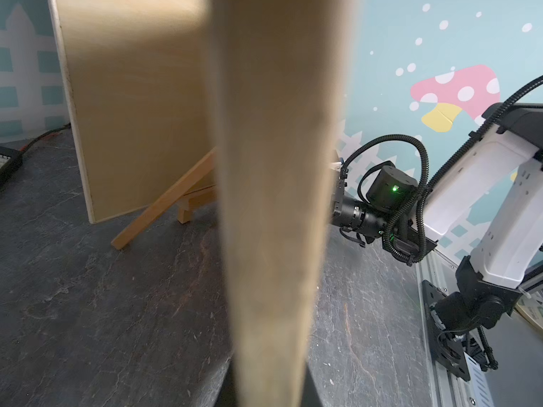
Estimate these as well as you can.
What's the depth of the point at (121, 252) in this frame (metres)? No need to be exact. ~0.29 metres
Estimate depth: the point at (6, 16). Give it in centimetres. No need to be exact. ~29 centimetres
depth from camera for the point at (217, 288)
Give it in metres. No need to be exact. ~0.32 metres
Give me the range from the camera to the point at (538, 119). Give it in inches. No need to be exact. ~11 inches
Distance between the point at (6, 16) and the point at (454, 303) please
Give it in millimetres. ~781 millimetres
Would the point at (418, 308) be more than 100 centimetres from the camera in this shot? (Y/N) N
